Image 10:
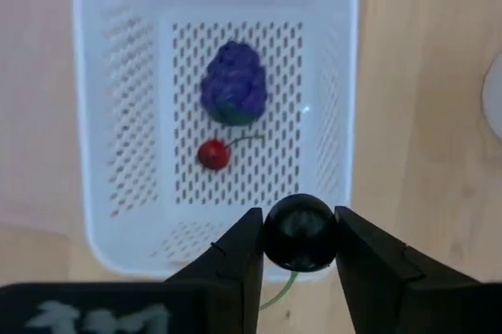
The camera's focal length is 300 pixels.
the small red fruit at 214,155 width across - 24mm
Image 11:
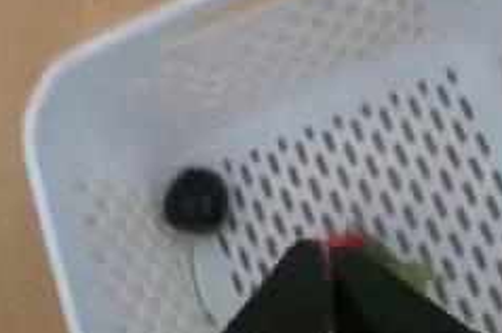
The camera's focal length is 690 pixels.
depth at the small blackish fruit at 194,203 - 243mm
